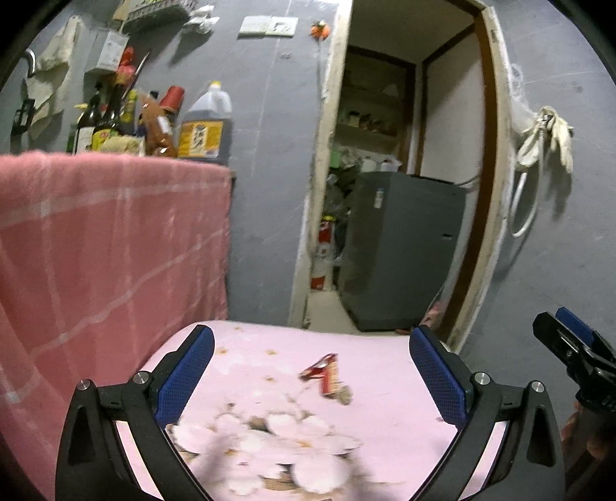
**Depth to the point at (430, 272), please.**
The range from the camera to the point at (430, 272) is 115.4 cm.

**What's the depth to the point at (323, 168)?**
The distance between the lens and the point at (323, 168) is 62.7 cm.

**Is the point at (257, 355) set back farther from the camera than the point at (494, 210)? (Y/N)**
N

**The point at (448, 440) and the point at (302, 273): which of them is farther from the lens?**
From the camera's viewpoint, the farther of the point at (448, 440) and the point at (302, 273) is the point at (302, 273).

